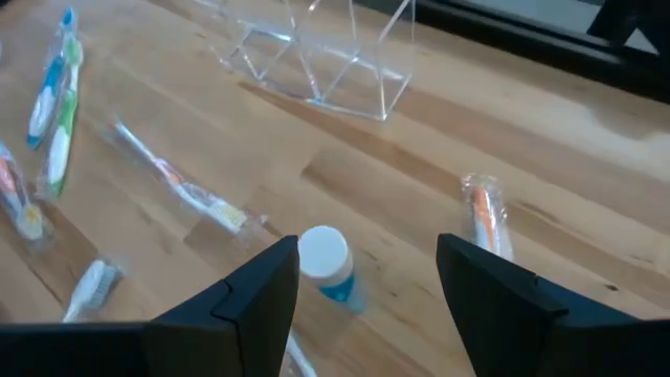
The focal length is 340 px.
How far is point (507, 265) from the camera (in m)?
0.081
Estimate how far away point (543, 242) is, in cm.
20.8
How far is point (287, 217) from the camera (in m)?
0.245
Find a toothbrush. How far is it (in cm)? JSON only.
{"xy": [96, 282], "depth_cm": 23.1}
